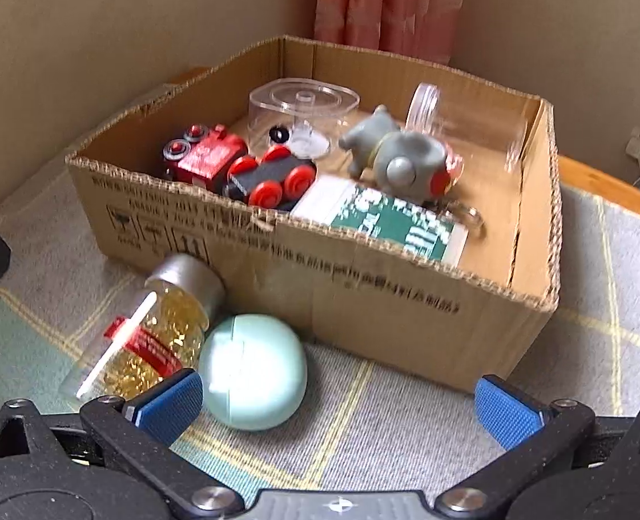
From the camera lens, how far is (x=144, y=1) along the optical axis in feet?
1.238

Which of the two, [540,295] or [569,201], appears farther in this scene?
[569,201]

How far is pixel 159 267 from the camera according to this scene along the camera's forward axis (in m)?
0.208

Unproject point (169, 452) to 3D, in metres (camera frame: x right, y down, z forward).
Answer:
(-0.027, 0.034, 0.067)

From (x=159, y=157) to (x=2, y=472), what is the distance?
254 millimetres

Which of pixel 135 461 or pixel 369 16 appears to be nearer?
pixel 135 461

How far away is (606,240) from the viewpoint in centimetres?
29.5

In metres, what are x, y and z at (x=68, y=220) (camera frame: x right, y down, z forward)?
(-0.188, -0.031, 0.277)

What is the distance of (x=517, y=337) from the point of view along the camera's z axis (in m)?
0.156

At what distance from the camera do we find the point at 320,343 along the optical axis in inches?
8.67

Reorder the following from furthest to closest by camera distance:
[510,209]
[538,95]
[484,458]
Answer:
[538,95] > [510,209] > [484,458]

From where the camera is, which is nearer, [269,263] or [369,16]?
[269,263]

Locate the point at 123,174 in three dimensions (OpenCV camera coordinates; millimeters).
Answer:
(-96, -42, 189)

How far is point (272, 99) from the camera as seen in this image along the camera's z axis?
28.9 cm

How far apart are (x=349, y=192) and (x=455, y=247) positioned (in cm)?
6.0

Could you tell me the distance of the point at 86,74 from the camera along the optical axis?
13.93 inches

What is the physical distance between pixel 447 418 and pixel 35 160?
0.406m

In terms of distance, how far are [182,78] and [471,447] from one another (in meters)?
0.485

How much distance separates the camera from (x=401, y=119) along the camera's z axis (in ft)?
1.214

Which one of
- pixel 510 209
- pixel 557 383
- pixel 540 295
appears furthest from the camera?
pixel 510 209

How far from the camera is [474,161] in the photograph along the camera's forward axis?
1.087ft

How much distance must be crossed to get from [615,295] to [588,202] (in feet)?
0.372

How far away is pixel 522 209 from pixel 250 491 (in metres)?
0.248
